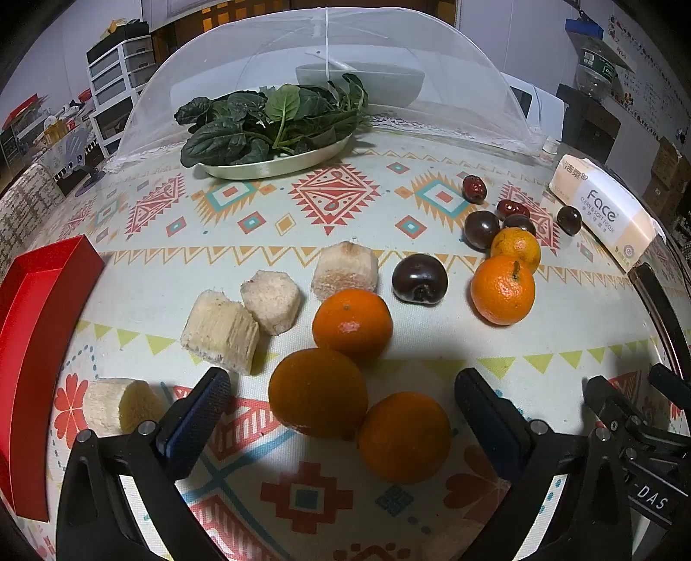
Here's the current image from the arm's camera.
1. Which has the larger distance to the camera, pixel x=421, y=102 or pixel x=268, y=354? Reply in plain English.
pixel x=421, y=102
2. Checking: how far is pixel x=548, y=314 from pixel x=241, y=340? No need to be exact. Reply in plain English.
The distance is about 0.18 metres.
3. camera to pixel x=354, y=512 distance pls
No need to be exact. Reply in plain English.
Around 0.08 metres.
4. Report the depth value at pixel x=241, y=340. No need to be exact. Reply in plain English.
Roughly 0.10 metres.
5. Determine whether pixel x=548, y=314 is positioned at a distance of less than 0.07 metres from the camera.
no
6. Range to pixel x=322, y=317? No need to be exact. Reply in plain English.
I'd estimate 0.10 metres.
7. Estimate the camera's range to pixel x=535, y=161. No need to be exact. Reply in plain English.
Roughly 0.29 metres.
